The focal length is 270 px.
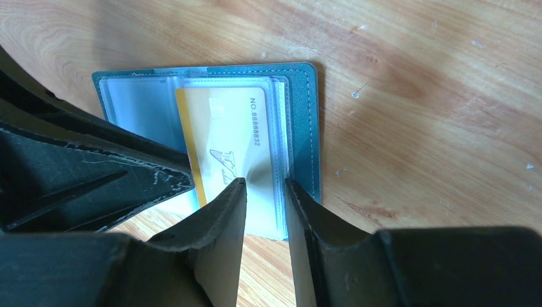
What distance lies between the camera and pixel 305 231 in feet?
0.270

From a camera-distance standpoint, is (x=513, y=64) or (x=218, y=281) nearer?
(x=218, y=281)

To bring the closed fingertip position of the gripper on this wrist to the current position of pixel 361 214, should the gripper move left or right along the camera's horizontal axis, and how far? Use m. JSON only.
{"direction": "right", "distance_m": 0.054}

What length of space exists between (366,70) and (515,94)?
0.051 m

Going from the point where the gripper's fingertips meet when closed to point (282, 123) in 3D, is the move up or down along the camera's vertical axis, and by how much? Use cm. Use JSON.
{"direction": "up", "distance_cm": 3.2}

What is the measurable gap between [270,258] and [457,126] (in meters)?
0.135

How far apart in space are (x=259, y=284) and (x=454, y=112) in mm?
167

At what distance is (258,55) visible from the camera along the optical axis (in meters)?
0.134

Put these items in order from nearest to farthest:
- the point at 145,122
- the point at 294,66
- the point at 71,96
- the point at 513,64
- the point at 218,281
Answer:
1. the point at 218,281
2. the point at 513,64
3. the point at 294,66
4. the point at 145,122
5. the point at 71,96

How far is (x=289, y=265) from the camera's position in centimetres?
17.9

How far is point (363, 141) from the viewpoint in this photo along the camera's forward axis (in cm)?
12.6

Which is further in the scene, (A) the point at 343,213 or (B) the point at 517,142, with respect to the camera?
(A) the point at 343,213

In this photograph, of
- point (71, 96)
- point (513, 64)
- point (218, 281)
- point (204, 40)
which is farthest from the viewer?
point (71, 96)

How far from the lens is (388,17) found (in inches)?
4.08

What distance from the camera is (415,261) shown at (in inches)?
1.23

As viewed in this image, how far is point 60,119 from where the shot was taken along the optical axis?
0.443ft

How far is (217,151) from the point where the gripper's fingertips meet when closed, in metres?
0.030

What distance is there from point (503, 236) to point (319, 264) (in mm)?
36

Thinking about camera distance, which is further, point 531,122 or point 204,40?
point 204,40

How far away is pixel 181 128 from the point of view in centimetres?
16.8

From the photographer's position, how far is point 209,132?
0.153m

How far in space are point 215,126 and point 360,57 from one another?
80 mm

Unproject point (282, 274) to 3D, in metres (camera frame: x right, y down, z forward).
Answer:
(0.010, 0.083, 0.186)

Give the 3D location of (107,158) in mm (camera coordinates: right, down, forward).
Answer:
(-77, 3, 130)

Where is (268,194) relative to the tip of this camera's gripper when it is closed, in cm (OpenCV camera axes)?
(0.6, 0.5, 0.4)

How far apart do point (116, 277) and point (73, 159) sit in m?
0.117

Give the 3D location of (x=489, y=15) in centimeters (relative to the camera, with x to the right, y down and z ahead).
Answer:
(7.4, -4.5, 9.1)
